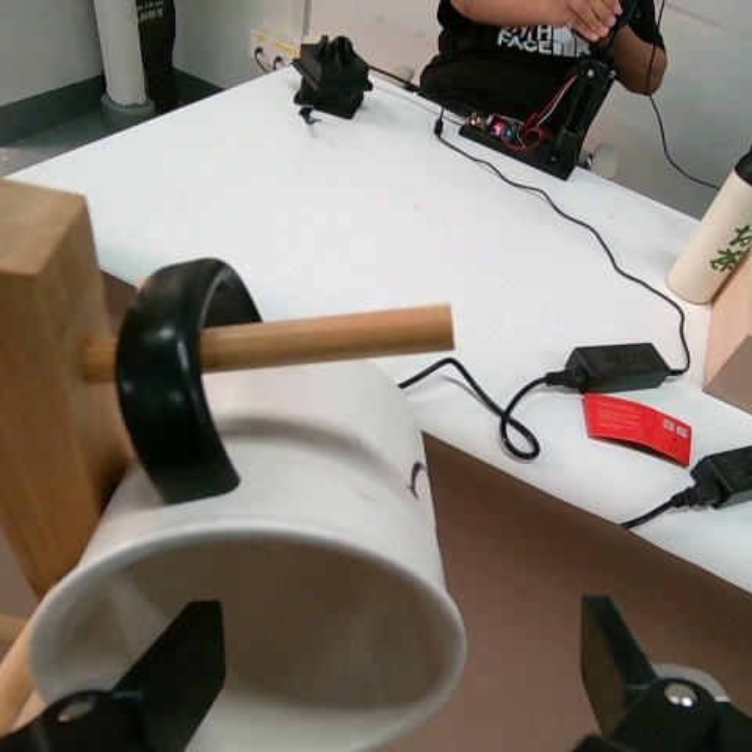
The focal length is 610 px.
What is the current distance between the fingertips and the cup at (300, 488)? The gap is 6 cm.
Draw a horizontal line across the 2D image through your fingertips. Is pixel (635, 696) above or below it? Pixel (635, 696) appears below the fingertips in the 2D image.
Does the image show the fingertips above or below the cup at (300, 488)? The fingertips appear below the cup at (300, 488) in the image.
